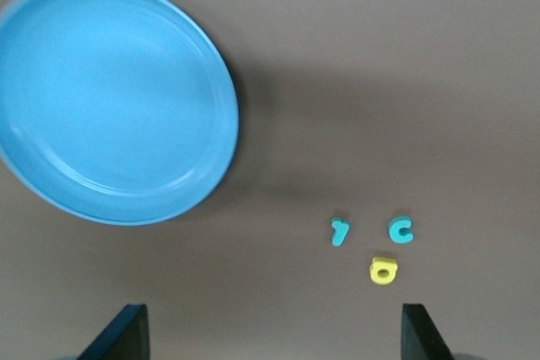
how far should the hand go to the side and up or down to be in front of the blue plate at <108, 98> left 149 mm; up 89 mm
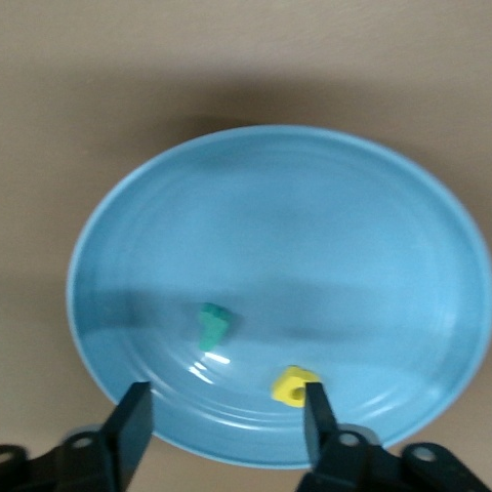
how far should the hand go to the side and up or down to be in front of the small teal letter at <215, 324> left 9 mm; up 20 mm
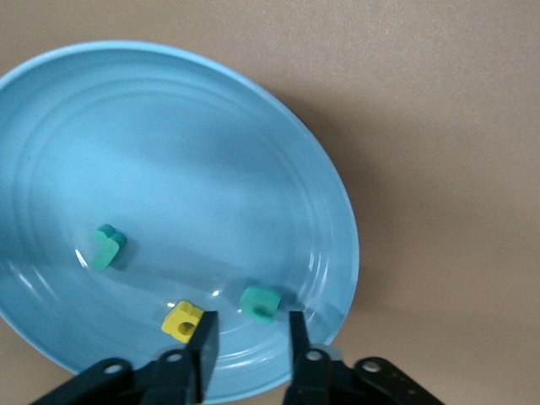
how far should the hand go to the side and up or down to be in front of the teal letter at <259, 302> right 3 mm; up 7 mm
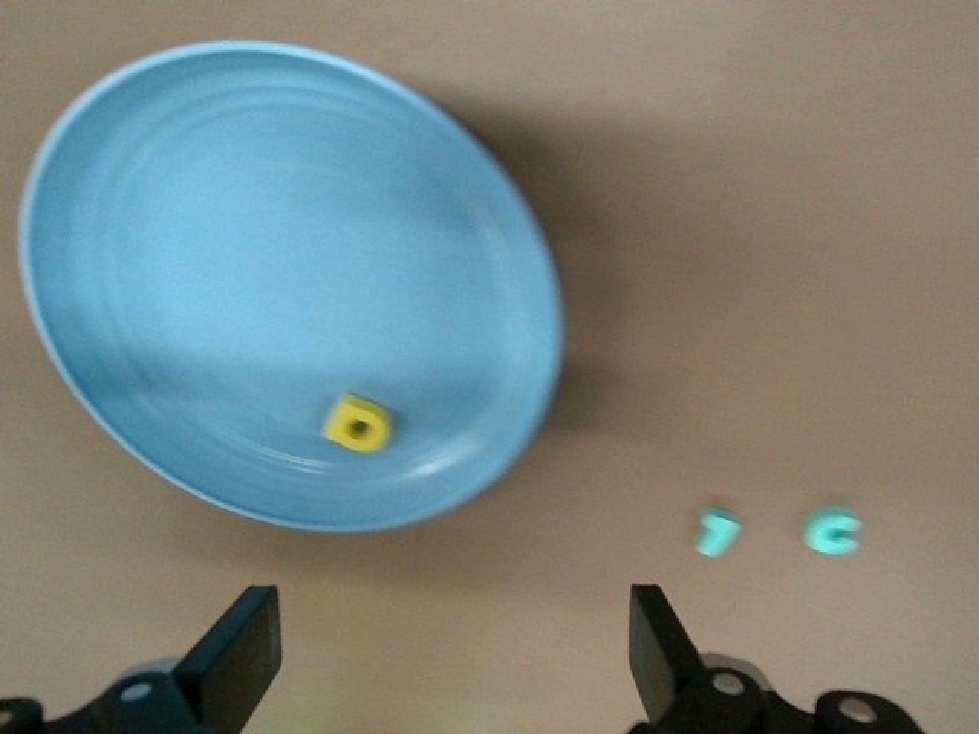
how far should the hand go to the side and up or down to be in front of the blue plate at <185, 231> left 108 mm; up 111 mm
